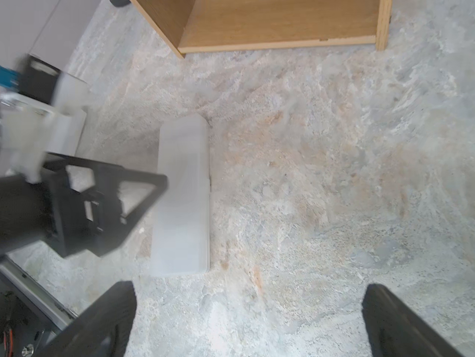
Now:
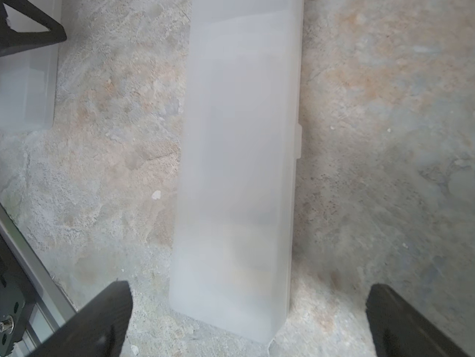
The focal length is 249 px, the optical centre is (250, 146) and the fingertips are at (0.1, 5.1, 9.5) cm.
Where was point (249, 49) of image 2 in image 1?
[185, 150]
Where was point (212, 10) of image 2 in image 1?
[169, 136]
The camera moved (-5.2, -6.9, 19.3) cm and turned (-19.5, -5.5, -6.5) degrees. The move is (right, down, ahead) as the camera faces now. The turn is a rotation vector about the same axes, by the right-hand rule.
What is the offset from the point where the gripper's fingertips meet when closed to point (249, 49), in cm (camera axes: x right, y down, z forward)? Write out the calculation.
Same point in image 1: (185, 150)
Lens distortion: small
Corrected for the turn = (185, 150) rotated by (19.5, 5.5, 6.5) degrees = (212, 57)
Disparity in x = 212 - 249 = -37 px
Pixels from centre = 212 - 250 = -38 px
Depth = (focal length × move right - pixels from centre × move ahead) / disparity = (249 × (-5.2) - (-38) × 19.3) / (-37) = (-1294.8 - (-733.4)) / (-37) = -561.4 / (-37) = 15.2 cm
Right of the camera ≈ 0.0 cm
Down from the camera ≈ -5.5 cm
Offset = (right, down, depth) - fingertips = (0.0, -5.5, 15.2) - (0.1, 5.1, 9.5) = (-0.1, -10.6, 5.7) cm
Between the fingers? no
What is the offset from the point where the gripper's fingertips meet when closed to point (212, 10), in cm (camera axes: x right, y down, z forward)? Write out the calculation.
Same point in image 1: (169, 136)
Lens distortion: small, but non-square pixels can throw off triangulation
Depth ≈ 16.2 cm
Right of the camera ≈ -2.5 cm
Down from the camera ≈ -8.3 cm
Offset = (right, down, depth) - fingertips = (-2.5, -8.3, 16.2) - (0.1, 5.1, 9.5) = (-2.6, -13.4, 6.7) cm
Between the fingers? no
